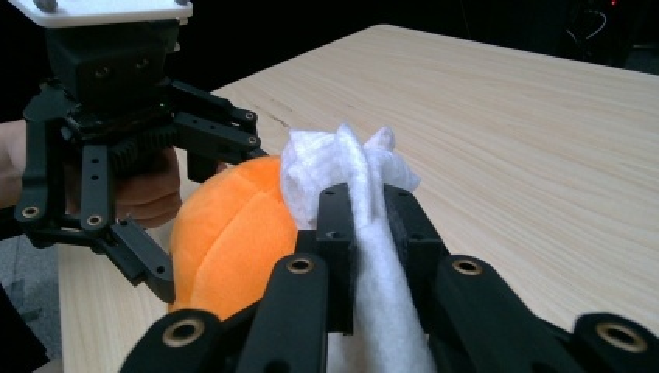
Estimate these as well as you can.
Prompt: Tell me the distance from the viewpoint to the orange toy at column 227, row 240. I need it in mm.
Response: 109 millimeters

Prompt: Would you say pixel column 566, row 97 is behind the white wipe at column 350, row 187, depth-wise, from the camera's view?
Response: yes

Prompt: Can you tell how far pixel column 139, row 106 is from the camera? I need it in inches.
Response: 7.0 inches

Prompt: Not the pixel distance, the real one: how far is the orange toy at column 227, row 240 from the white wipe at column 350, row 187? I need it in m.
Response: 0.043 meters

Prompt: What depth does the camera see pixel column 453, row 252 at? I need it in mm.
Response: 239 millimeters

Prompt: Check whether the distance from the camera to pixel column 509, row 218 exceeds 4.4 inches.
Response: yes

